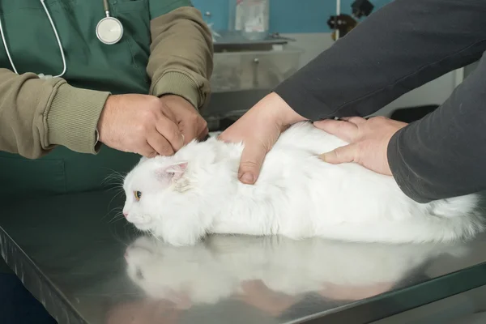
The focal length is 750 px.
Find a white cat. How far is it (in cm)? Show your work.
Position in the image: (283, 198)
Endpoints: (123, 185), (478, 215)
Apparent span = sqrt((478 - 123)^2 + (215 - 185)^2) = 356 px
Actual span: about 50.0 cm
Distance from the camera = focal length * actual span / apparent span = 750 * 50.0 / 356 = 105.3 cm
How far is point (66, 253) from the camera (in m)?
0.974
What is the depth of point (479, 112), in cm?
86.6
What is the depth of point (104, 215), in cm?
110.9
